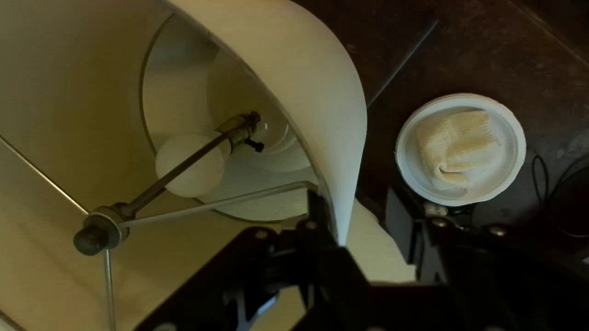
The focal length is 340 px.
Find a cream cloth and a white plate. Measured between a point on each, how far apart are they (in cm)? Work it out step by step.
Cream cloth: at (457, 141), depth ≈ 71.0 cm
White plate: at (491, 178), depth ≈ 74.5 cm
Gap in the image plane ≈ 12.1 cm
Depth gap = 74.5 − 71.0 = 3.5 cm
Straight-line distance = √(gap in the image plane² + depth gap²) = √(12.1² + 3.5²) = 12.6 cm
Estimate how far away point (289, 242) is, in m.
0.12
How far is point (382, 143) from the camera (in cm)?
80.6
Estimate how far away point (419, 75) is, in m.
0.72
